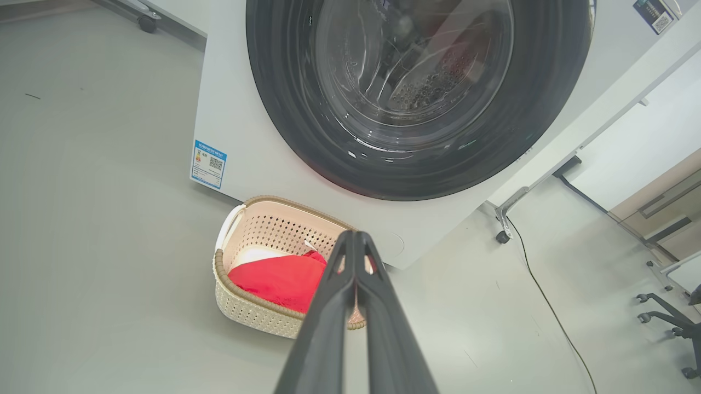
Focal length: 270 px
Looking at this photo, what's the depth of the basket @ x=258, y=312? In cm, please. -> 35.2
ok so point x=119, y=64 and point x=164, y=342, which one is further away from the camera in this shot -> point x=119, y=64
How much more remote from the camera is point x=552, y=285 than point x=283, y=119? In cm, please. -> 68.9
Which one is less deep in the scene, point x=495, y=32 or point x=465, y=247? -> point x=495, y=32
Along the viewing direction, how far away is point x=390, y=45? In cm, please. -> 41.6
